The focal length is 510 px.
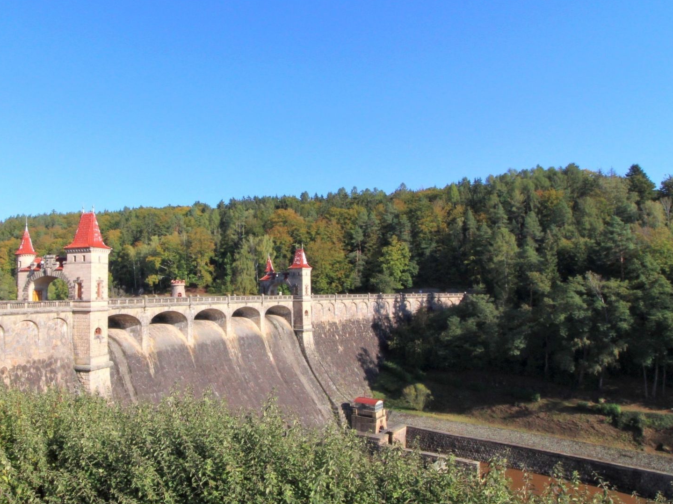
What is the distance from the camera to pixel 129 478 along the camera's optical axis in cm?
860

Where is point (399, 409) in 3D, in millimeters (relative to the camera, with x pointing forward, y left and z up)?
(40230, -4842, -12417)

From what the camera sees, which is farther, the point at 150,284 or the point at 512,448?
the point at 150,284

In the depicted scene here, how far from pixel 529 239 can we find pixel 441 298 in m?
10.2

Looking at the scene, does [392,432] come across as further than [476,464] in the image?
Yes

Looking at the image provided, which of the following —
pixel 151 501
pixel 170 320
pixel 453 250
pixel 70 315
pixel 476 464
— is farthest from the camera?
pixel 453 250

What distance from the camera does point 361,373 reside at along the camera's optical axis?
43757mm

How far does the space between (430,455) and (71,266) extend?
2178cm

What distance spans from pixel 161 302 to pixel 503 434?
24428 millimetres

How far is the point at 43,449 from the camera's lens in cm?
919

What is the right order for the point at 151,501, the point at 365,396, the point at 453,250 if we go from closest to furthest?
1. the point at 151,501
2. the point at 365,396
3. the point at 453,250

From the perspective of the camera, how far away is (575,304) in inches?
1503

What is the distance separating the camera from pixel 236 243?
72695 mm

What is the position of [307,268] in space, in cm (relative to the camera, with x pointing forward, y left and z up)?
(4066, 243, -136)

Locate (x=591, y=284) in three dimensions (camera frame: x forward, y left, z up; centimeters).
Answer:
(3942, -1849, -245)

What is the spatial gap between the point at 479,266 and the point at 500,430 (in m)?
23.9

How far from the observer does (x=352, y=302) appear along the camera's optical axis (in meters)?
47.4

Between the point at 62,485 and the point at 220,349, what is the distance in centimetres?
2372

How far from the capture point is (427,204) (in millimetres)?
70968

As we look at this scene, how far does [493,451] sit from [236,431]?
27.2m

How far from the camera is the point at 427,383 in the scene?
4420cm

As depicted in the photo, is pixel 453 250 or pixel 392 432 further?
pixel 453 250

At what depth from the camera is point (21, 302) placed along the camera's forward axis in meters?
19.7
